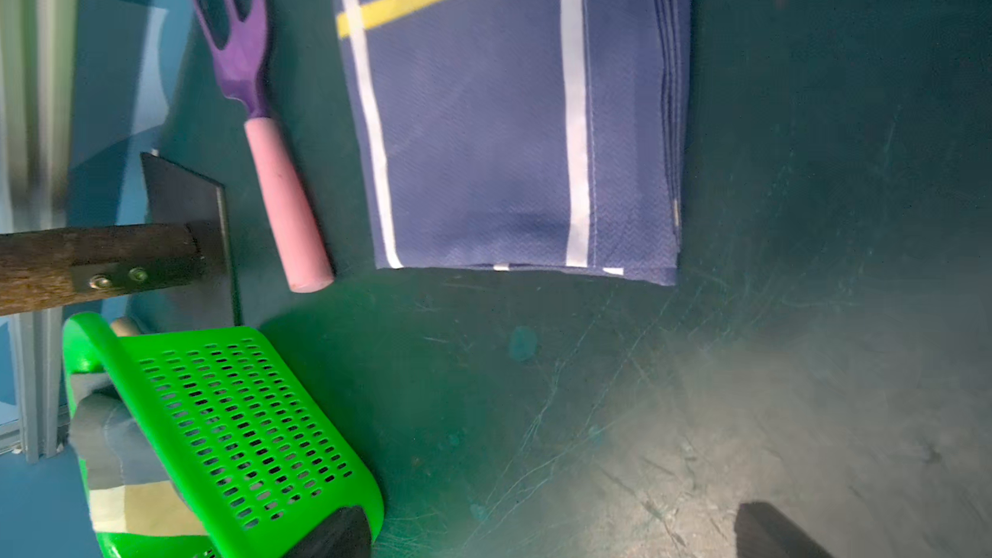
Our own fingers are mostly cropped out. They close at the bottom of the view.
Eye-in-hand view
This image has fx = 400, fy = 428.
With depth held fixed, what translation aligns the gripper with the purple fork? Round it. 8 in left; 4 in up
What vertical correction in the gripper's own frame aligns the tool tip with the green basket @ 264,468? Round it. 4 in down
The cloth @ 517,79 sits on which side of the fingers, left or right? left
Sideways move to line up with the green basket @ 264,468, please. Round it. 7 in left
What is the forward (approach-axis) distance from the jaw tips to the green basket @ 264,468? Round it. approximately 5 in
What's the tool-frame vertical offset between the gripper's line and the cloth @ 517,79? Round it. 4 in up
